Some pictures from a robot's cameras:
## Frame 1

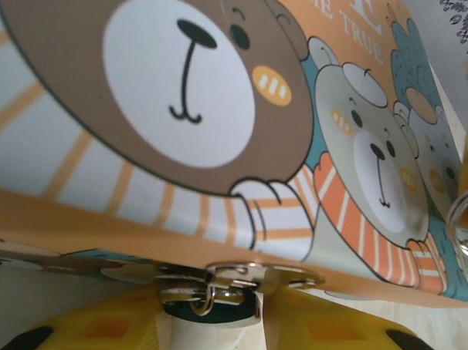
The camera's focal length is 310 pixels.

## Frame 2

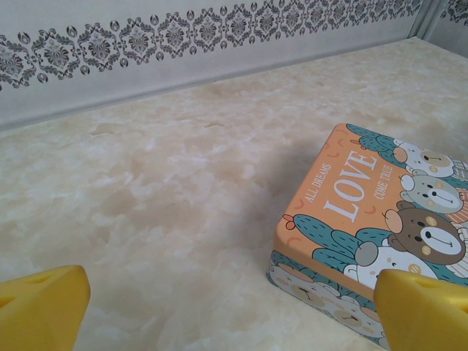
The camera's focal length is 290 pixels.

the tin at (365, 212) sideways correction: 0.105 metres to the right
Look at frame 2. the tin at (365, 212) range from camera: 0.225 metres
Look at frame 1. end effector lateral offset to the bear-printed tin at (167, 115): 0.008 metres to the left
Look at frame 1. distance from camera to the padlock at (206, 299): 0.078 metres
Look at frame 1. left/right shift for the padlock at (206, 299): 0.003 metres to the left
